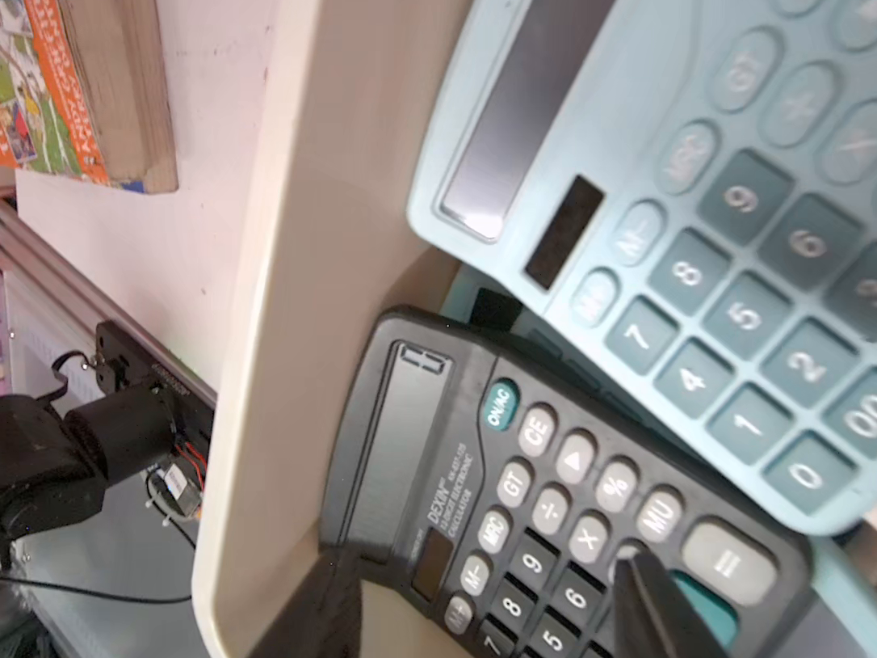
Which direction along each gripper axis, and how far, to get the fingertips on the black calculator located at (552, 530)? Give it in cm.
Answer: Right 1.7 cm / down 6.1 cm / forward 6.3 cm.
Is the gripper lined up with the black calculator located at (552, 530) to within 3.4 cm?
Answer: No.
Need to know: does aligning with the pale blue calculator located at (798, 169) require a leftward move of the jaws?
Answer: No.
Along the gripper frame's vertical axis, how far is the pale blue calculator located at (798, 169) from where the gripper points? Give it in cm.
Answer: Up 5.3 cm.
